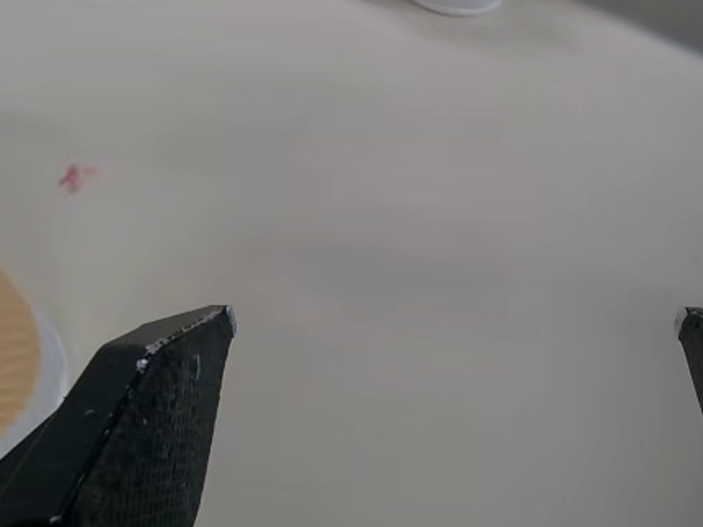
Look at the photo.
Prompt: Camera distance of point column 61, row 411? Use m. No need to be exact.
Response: Approximately 0.07 m.

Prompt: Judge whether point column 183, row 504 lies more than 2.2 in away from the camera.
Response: Yes.

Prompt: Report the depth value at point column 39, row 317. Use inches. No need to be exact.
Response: Approximately 8 in.

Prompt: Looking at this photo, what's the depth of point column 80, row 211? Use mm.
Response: Approximately 219 mm.

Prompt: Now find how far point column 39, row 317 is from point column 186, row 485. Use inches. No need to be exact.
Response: Approximately 5 in.

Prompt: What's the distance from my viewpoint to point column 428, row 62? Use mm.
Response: Approximately 292 mm.

